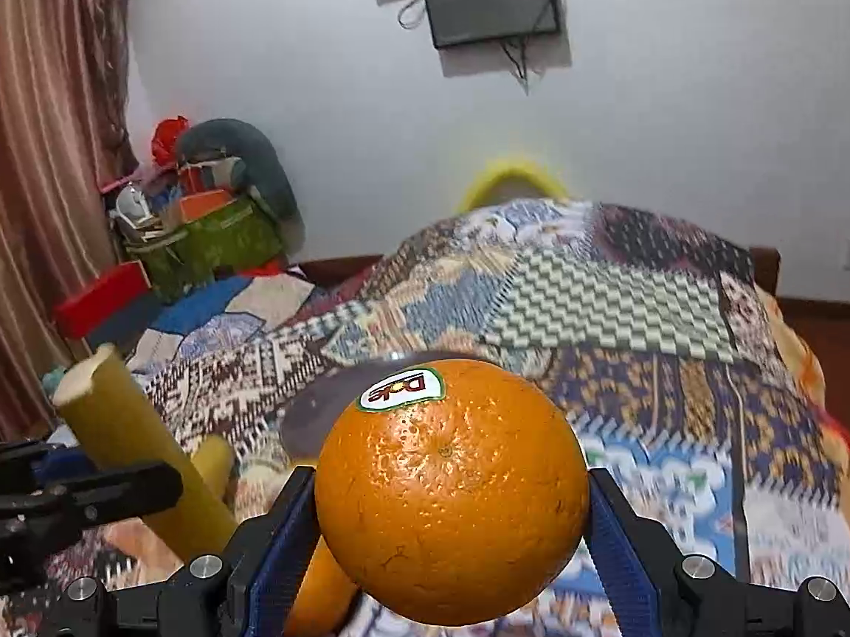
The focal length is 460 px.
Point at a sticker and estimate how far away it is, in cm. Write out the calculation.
Pixel: (414, 385)
Endpoints: (360, 397), (442, 381)
Apparent size = sqrt((442 - 360)**2 + (397 - 381)**2) = 84 px
True size ~ 2.0 cm
Distance = focal length * true size / apparent size = 460 * 2.0 / 84 = 11.0 cm
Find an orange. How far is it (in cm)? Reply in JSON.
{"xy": [451, 489], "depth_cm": 8.5}
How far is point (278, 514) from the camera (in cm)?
9.1
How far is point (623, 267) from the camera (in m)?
0.555
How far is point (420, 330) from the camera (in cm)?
51.2
